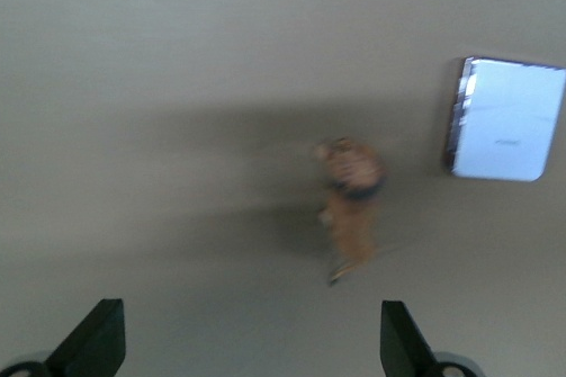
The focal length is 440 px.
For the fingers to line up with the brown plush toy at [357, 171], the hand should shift 0.065 metres right.
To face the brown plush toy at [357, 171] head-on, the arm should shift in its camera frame up.
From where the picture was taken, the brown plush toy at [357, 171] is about 0.319 metres away.
